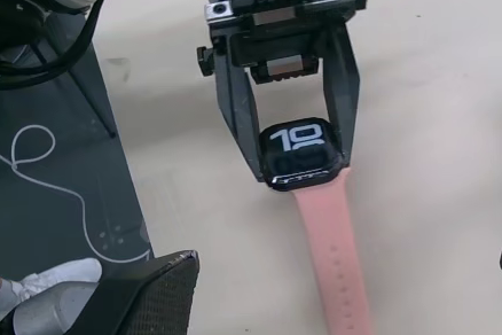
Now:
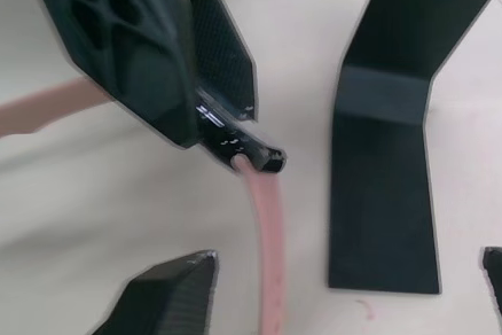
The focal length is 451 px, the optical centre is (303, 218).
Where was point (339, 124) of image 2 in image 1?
out of view
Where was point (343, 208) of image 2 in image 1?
out of view
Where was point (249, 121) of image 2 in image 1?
moved
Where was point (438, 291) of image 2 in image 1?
out of view
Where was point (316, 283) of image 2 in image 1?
out of view
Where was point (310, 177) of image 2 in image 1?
out of view
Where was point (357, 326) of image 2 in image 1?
out of view
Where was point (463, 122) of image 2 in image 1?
out of view
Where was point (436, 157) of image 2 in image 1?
out of view
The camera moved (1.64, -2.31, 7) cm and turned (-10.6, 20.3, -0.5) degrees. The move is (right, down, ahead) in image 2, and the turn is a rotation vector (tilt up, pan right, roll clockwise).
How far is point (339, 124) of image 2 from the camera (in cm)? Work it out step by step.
Match in image 1: out of view, so can't triangulate
Depth: about 23.4 cm
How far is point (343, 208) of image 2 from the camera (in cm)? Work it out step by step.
Match in image 1: out of view, so can't triangulate
Depth: about 21.7 cm
